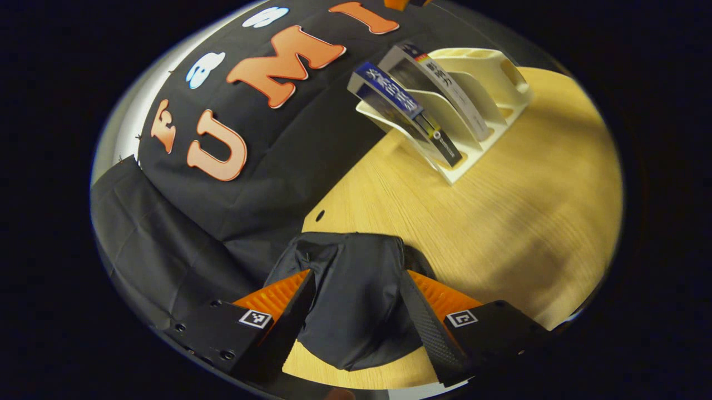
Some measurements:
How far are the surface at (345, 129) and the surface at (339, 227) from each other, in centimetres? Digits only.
43.0
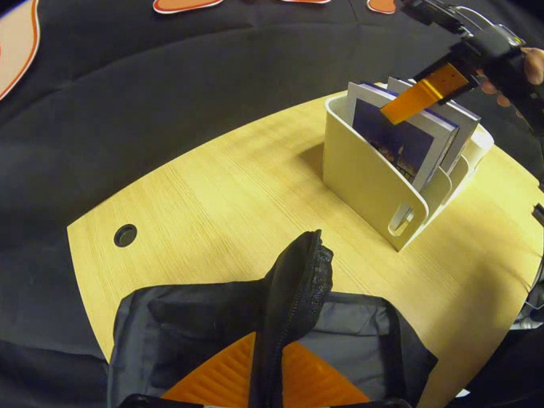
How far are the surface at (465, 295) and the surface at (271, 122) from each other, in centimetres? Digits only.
65.5
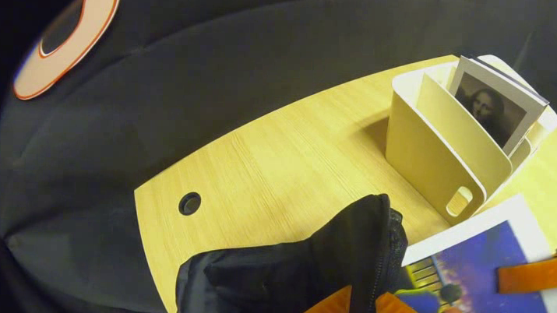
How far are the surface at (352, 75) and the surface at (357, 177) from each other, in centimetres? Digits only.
34.6
